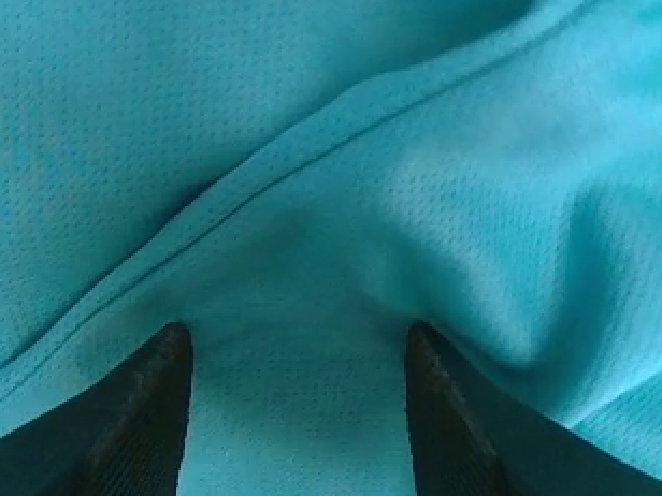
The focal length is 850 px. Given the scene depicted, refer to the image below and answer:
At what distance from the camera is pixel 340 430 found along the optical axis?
15.6 cm

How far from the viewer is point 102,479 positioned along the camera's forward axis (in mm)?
85

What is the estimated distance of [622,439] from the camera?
15.0 centimetres

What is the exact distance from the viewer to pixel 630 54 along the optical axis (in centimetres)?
12.6

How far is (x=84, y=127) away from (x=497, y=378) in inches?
3.17

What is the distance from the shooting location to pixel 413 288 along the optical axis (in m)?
0.141

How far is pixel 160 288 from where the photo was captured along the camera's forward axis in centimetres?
14.4

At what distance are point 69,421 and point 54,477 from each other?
0.017 m

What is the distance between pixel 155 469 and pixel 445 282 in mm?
55

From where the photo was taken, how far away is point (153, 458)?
0.365 ft

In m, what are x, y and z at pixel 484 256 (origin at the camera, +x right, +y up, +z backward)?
(0.025, -0.001, -0.136)

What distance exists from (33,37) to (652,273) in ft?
0.339

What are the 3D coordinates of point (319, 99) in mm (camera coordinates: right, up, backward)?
(-2, 23, -131)

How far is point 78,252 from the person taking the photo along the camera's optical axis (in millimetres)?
143

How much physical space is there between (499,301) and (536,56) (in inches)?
1.57

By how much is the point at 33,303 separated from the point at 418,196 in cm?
7.1

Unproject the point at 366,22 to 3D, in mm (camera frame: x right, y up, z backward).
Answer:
(5, 34, -127)

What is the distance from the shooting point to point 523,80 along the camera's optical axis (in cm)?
12.6
